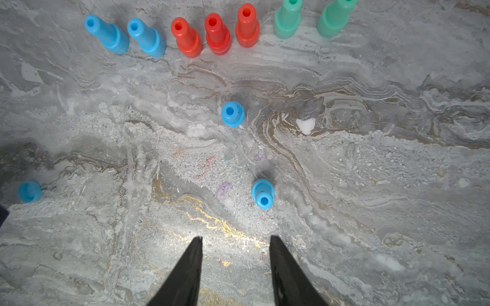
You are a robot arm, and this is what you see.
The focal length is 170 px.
Prompt: Tell me the x, y, z offset in metres from the gripper's fingertips to the green peg-shaped plastic stamp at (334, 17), along camera axes x right, y up, z backward.
Response: [0.094, 0.170, -0.071]

